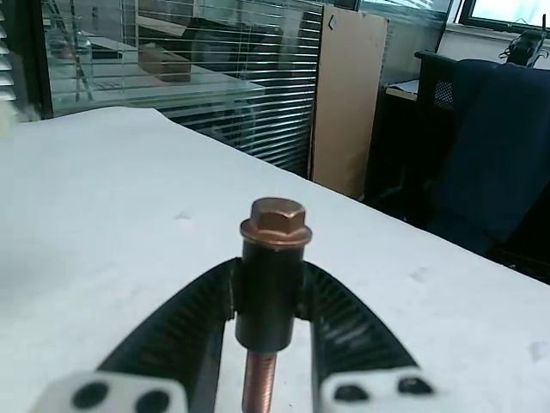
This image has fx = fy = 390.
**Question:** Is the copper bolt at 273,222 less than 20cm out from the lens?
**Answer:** Yes.

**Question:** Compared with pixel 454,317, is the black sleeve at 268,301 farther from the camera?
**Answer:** No.

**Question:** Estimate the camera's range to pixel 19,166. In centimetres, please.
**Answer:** That's 45.6cm.

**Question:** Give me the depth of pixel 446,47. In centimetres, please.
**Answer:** Maybe 182.2cm.

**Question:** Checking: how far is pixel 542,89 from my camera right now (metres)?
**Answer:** 0.382m from the camera.

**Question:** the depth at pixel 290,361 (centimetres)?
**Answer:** The depth is 26.8cm.

